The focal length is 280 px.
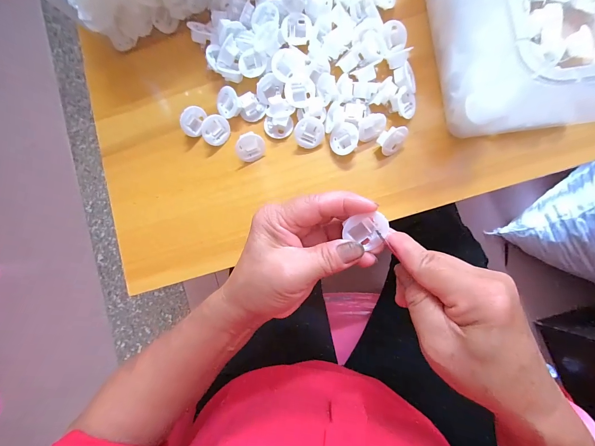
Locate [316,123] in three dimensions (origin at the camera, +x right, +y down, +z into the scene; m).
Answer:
(0.021, -0.110, 0.305)

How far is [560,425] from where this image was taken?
0.510ft

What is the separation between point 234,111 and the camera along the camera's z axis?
12.23 inches

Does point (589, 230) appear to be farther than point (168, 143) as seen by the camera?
Yes

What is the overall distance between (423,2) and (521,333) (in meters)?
0.362

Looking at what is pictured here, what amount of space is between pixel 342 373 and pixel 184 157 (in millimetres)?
318

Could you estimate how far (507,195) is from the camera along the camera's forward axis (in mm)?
783

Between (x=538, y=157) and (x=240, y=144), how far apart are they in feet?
1.061

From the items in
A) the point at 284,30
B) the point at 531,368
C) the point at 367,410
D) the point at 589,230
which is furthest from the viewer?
the point at 589,230

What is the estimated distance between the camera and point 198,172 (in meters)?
0.323

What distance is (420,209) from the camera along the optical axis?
29.4cm

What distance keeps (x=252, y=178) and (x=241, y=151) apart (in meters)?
0.032

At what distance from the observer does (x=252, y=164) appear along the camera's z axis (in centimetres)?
31.8

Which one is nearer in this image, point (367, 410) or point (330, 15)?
point (367, 410)

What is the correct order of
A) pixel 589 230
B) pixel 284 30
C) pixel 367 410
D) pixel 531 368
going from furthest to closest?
1. pixel 589 230
2. pixel 284 30
3. pixel 367 410
4. pixel 531 368

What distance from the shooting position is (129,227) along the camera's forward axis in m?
0.318

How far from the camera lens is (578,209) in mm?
609

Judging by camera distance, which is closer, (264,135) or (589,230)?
(264,135)

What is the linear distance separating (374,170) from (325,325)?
10.25 inches

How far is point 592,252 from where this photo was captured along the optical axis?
59.9 centimetres

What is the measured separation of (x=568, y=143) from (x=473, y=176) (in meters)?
0.102

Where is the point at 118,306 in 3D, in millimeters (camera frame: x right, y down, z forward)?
(-533, 249, 822)

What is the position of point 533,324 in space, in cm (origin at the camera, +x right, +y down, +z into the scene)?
(62.2, 26.9, 72.7)
